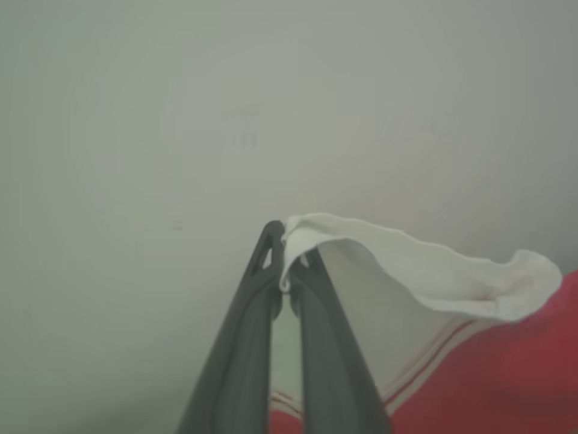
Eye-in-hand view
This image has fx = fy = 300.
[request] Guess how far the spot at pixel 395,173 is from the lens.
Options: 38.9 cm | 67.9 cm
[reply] 38.9 cm
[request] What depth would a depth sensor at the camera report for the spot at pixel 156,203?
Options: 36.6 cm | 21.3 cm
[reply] 36.6 cm
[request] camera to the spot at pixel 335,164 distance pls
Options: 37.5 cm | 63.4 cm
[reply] 37.5 cm
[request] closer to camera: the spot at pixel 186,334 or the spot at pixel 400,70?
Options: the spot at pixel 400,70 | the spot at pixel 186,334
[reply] the spot at pixel 400,70
